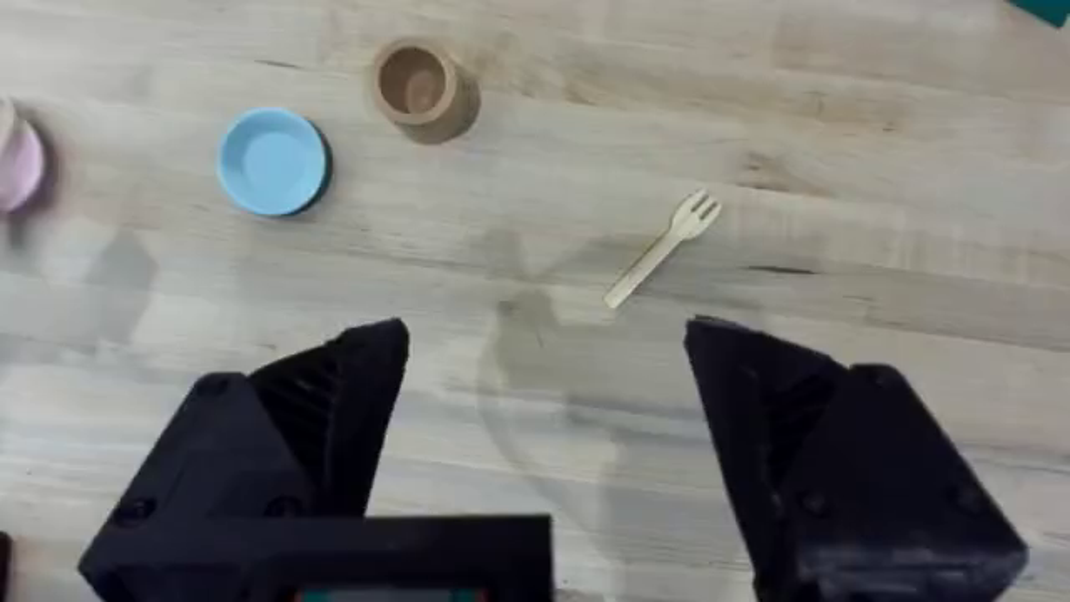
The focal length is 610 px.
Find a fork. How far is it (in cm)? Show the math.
Location: (696, 214)
Edge pixels: (606, 303), (710, 199)
Size in pixels = √((710 - 606)² + (303 - 199)²) = 147 px
Real size ≈ 10.9 cm
Depth = focal length × real size / size in pixels = 610 × 10.9 / 147 = 45.2 cm
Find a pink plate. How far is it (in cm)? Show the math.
Location: (24, 153)
Edge pixels: (22, 121), (22, 204)
Size in pixels = 204 - 121 = 83 px
Real size ≈ 6.2 cm
Depth = focal length × real size / size in pixels = 610 × 6.2 / 83 = 45.6 cm
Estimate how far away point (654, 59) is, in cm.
45.5
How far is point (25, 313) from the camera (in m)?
0.459
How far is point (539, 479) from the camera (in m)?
0.464
